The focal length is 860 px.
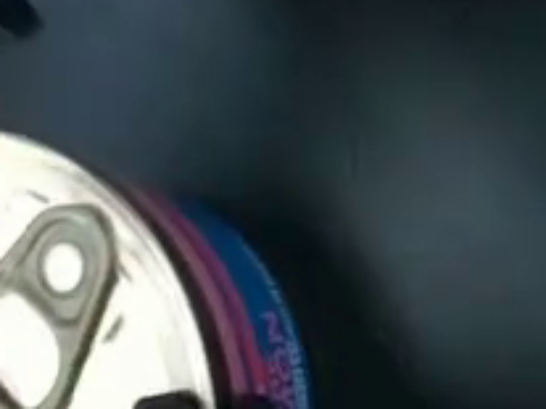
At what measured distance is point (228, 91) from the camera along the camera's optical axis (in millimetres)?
149

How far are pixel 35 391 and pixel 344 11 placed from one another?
0.250ft

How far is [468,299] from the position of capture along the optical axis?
13.1cm

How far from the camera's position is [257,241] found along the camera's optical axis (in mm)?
144

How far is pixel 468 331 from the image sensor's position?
5.13 inches

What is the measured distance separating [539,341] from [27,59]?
106 mm

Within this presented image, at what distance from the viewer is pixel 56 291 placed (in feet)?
0.365

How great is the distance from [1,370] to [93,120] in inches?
2.34

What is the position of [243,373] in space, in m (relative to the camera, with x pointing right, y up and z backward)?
(-0.004, -0.021, -0.108)

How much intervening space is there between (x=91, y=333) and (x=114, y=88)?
0.202 ft

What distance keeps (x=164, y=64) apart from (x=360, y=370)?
6.3 centimetres

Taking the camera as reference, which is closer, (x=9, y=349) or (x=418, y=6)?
(x=9, y=349)

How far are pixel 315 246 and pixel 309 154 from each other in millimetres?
15

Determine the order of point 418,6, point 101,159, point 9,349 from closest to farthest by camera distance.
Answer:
point 9,349 → point 418,6 → point 101,159

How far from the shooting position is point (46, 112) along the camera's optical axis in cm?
16.4

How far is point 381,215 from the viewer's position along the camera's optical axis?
137 millimetres

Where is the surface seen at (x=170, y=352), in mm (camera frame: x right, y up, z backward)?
(-13, -19, -106)

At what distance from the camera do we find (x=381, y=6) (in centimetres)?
13.9

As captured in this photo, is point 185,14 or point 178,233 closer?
point 178,233

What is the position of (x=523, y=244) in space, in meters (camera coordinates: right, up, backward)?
(0.035, -0.006, -0.128)

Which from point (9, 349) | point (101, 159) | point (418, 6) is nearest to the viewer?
point (9, 349)

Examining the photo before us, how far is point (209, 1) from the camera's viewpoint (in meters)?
0.151

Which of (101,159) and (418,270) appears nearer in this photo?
(418,270)
